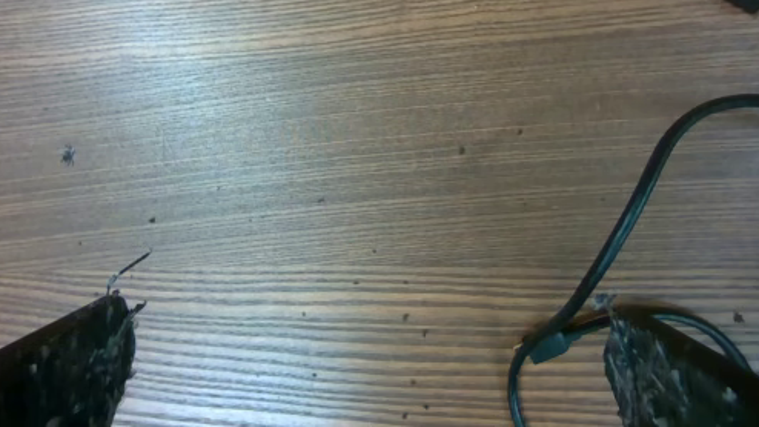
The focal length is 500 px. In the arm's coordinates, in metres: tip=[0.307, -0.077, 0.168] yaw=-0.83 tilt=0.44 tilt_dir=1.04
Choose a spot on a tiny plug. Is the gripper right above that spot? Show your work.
Tiny plug: at (546, 344)
Going straight down, the gripper lands at: (420, 202)
Gap right in the image ≈ 0.069 m
Gap up in the image ≈ -0.077 m
Image right, in the arm's axes = (cos(yaw), sin(yaw)) = (cos(-0.83), sin(-0.83)) = (0.675, -0.738)
Image up, in the arm's axes = (-sin(yaw), cos(yaw)) = (0.738, 0.675)
Move = gap right × image right + gap up × image up = 0.069 × (0.675, -0.738) + (-0.077) × (0.738, 0.675) = (-0.010, -0.103) m
Target = tip + move = (0.307, -0.077) + (-0.010, -0.103) = (0.297, -0.180) m
Distance to move = √((-0.010)² + (-0.103)²) = 0.103 m
Lined up (within 0.02 m)? 0.103 ≥ 0.02, so no
